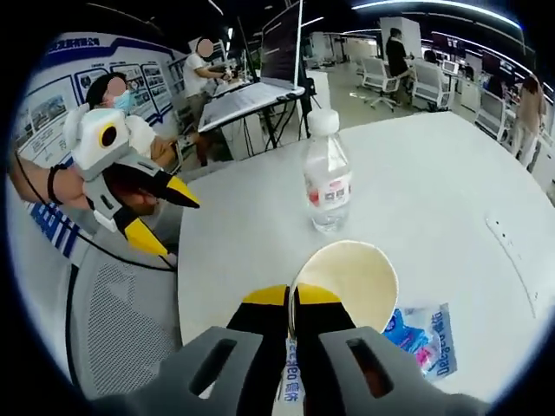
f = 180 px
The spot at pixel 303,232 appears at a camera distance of 28.3 centimeters.
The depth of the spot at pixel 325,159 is 18.3 centimeters.
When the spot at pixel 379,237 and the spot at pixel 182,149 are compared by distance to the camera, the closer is the spot at pixel 379,237.
